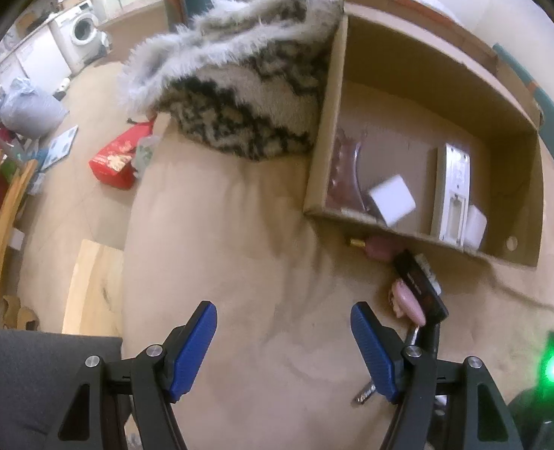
(1) Depth estimate for the spot at <314, 135>, please. Answer in cm. Digits only.
Solution: 22.6
(2) Depth estimate for the spot at <101, 287>, please. Answer in cm. Digits only.
Solution: 47.7
(3) Depth estimate for the spot at <219, 176>, please. Answer in cm. Digits only.
Solution: 23.3
(4) Depth estimate for the spot at <94, 223>, please. Answer in cm. Digits only.
Solution: 68.8
